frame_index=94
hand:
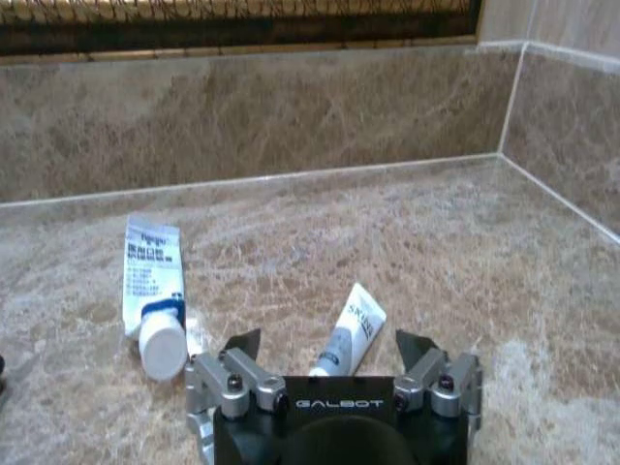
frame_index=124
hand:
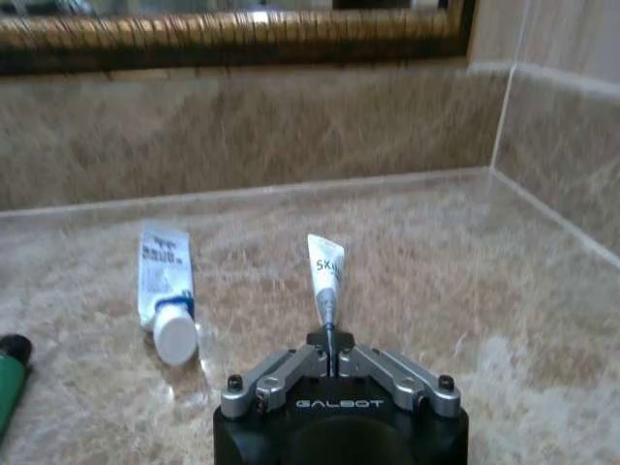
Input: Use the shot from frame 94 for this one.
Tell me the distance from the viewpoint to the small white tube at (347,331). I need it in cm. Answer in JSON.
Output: {"result_cm": 23.3}
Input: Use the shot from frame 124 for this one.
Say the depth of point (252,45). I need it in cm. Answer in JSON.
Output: {"result_cm": 39.3}
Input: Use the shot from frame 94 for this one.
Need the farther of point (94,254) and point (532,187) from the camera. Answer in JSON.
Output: {"result": "point (532,187)"}
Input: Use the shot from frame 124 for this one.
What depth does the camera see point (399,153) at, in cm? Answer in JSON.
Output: {"result_cm": 48.3}
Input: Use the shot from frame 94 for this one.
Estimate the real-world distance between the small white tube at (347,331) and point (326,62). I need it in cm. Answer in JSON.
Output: {"result_cm": 27.4}
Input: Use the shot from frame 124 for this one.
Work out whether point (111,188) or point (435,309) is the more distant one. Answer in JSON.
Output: {"result": "point (111,188)"}
